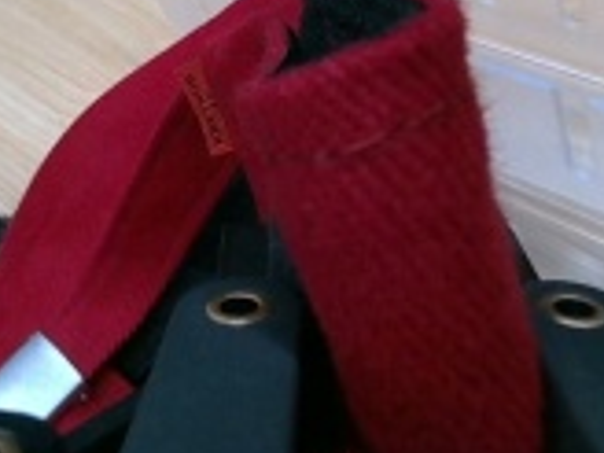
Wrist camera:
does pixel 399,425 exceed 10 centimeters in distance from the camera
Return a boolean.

false

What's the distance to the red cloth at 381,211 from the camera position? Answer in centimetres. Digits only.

6.4

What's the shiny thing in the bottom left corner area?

A silver, metallic-looking piece

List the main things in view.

Two red fabric pieces, dark panels with metal eyelets, a small tag, a shiny silver piece, and clear plastic behind.

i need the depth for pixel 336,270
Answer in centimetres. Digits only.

6.8

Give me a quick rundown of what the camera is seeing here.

A close, slightly blurry view of red fabric pieces lying over dark panels with metal-rimmed holes. One red piece is smooth with a small tag, and the other is coarsely woven with a dark fuzzy lining. Clear plastic and a light wood-look surface show in the background.

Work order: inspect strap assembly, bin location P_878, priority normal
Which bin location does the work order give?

P_878

